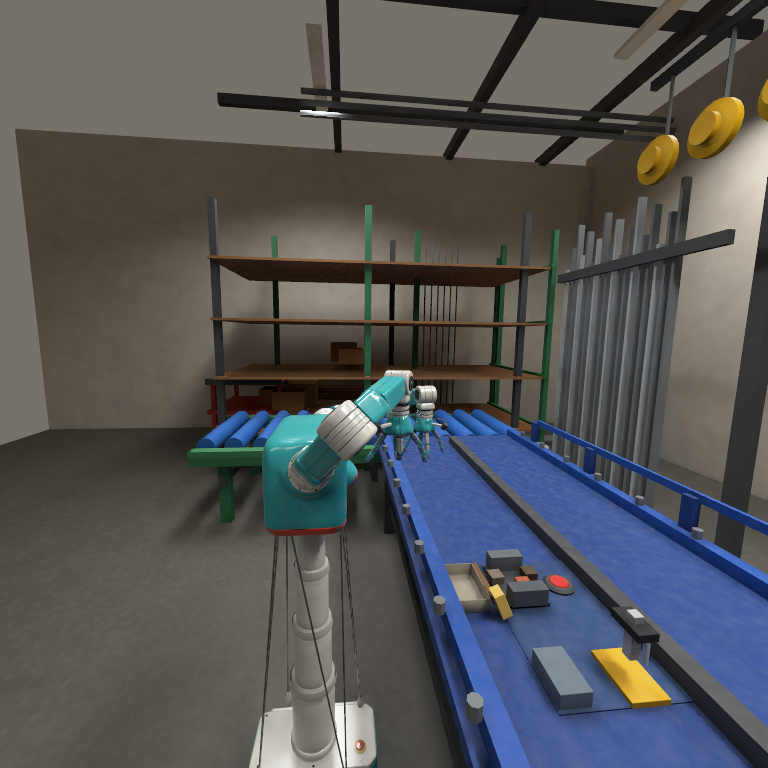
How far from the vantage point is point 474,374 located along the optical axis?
5035 mm

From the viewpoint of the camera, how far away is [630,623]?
98.1 cm

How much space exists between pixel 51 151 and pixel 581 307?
8.493m

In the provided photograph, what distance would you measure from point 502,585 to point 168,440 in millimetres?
6153

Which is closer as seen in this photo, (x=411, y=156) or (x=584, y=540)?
(x=584, y=540)

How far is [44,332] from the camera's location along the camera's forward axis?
640.1 cm

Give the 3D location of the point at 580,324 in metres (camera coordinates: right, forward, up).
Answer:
(2.293, 4.283, 0.694)

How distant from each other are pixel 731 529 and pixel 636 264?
7.596 ft

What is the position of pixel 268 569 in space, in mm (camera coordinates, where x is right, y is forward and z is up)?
(-879, 2792, -1411)

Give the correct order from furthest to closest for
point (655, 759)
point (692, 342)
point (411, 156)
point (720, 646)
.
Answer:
point (411, 156) → point (692, 342) → point (720, 646) → point (655, 759)

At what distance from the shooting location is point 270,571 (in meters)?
2.769

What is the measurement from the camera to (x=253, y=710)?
68.93 inches

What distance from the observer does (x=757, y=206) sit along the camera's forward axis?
418.8 centimetres

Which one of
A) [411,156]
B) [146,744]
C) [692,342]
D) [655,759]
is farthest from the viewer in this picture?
[411,156]

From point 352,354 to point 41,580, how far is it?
374.9 cm

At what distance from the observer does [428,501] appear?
6.823 ft

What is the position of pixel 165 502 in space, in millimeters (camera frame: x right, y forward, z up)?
(-2298, 3860, -1246)

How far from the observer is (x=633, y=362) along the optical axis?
3.529m

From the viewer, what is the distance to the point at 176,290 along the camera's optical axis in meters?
6.529

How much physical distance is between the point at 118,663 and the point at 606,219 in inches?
209.44

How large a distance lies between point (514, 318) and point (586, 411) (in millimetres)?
3416

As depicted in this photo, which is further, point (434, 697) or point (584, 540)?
point (434, 697)

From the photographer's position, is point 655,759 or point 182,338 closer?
point 655,759
